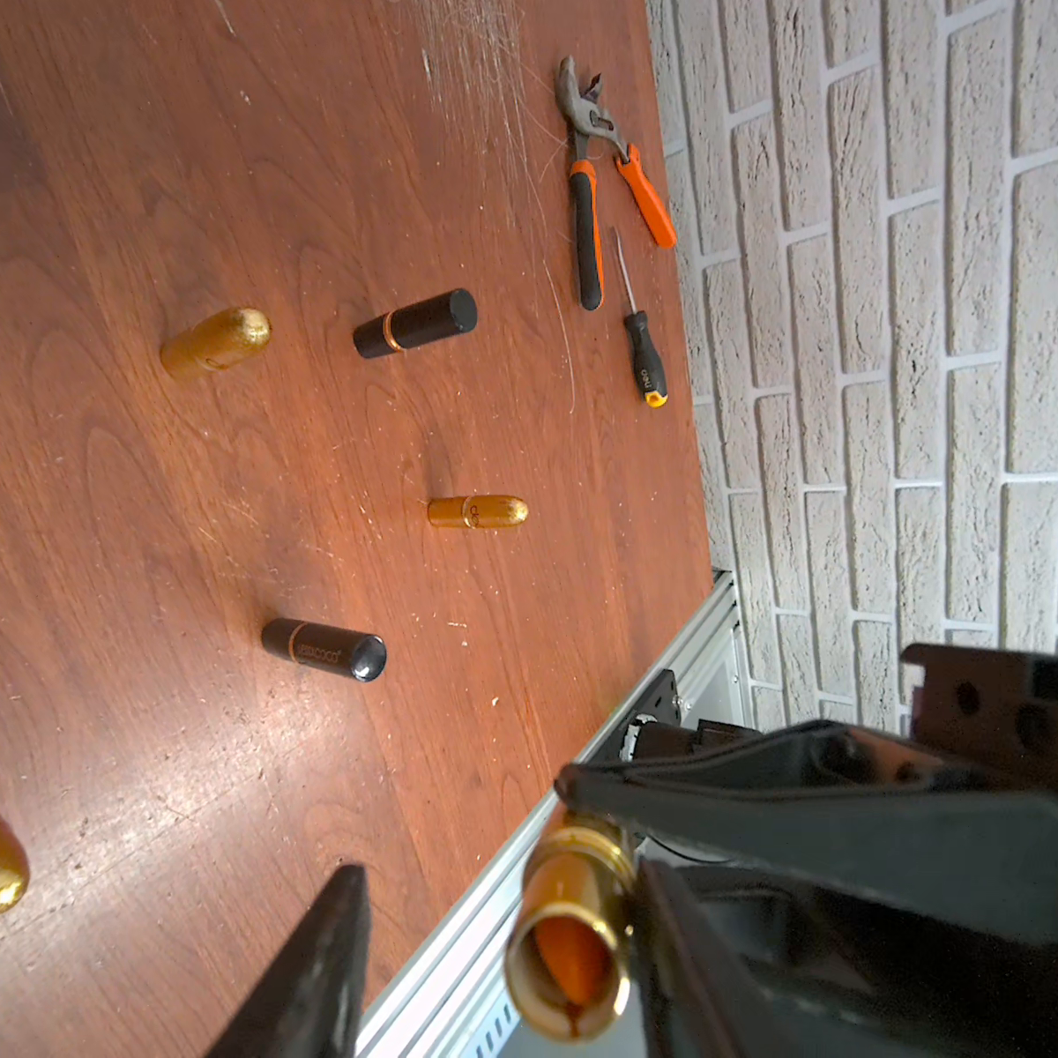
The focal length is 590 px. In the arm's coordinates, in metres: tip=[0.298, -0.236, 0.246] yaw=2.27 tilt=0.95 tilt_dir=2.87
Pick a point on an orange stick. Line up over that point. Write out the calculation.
Orange stick: at (568, 957)
Going straight down, the gripper lands at: (507, 880)
Gap right in the image ≈ 0.001 m
Gap up in the image ≈ -0.009 m
Image right, in the arm's axes = (cos(yaw), sin(yaw)) = (cos(2.27), sin(2.27)) = (-0.644, 0.765)
Image up, in the arm's axes = (-sin(yaw), cos(yaw)) = (-0.765, -0.644)
Move = gap right · image right + gap up · image up = 0.001 · (-0.644, 0.765) + (-0.009) · (-0.765, -0.644) = (0.006, 0.007) m
Target = tip + move = (0.298, -0.236) + (0.006, 0.007) = (0.304, -0.229) m
Length of the move = √(0.006² + 0.007²) = 0.009 m
Lined up to begin with (within 0.02 m)? 0.009 < 0.02, so yes
